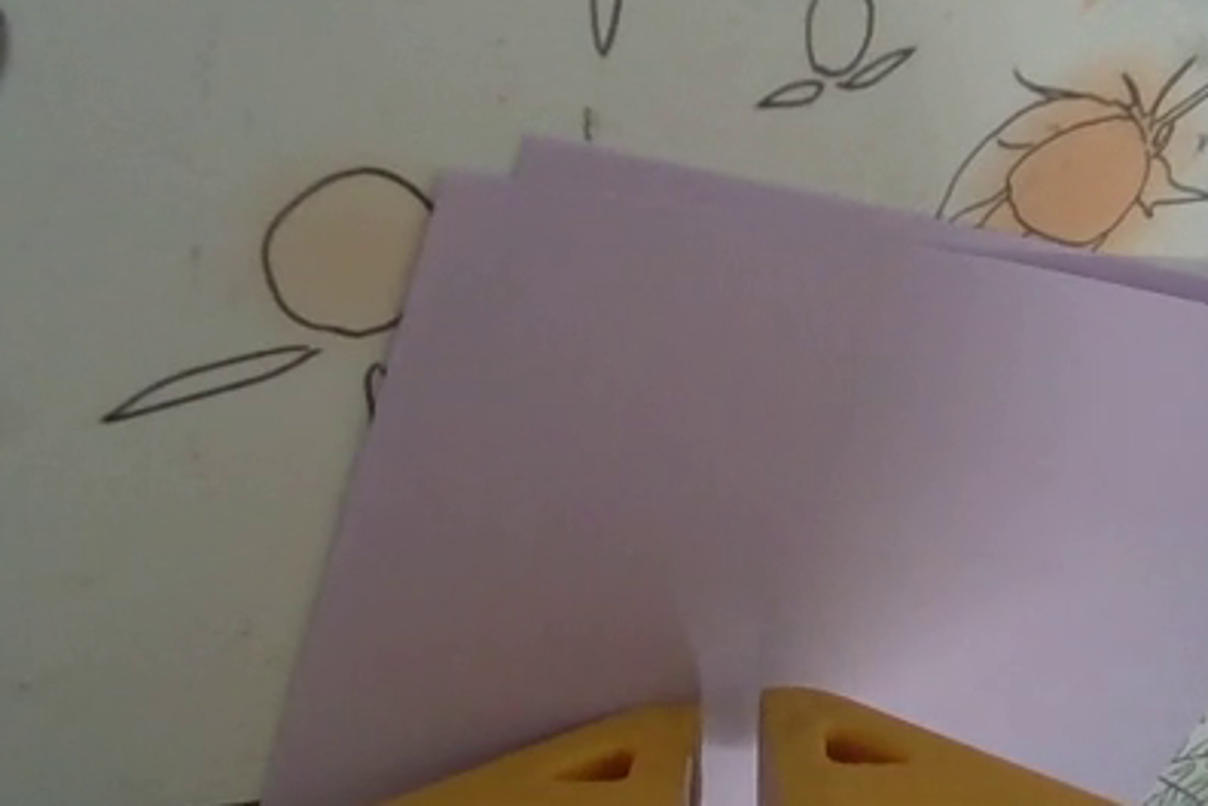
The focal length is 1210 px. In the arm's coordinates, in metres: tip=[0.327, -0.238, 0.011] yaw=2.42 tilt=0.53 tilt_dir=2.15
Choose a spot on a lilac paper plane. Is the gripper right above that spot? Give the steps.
Lilac paper plane: at (712, 444)
Going straight down, the gripper lands at: (715, 733)
Offset right in the picture ≈ -0.001 m
Offset up in the picture ≈ 0.031 m
Picture right, in the arm's axes = (cos(yaw), sin(yaw)) = (cos(2.42), sin(2.42)) = (-0.751, 0.661)
Picture up, in the arm's axes = (-sin(yaw), cos(yaw)) = (-0.661, -0.751)
Move = offset right × picture right + offset up × picture up = -0.001 × (-0.751, 0.661) + 0.031 × (-0.661, -0.751) = (-0.020, -0.024) m
Goal = tip + move = (0.327, -0.238) + (-0.020, -0.024) = (0.307, -0.262) m
Length of the move = √((-0.020)² + (-0.024)²) = 0.031 m
Lined up (within 0.02 m)? 0.031 ≥ 0.02, so no
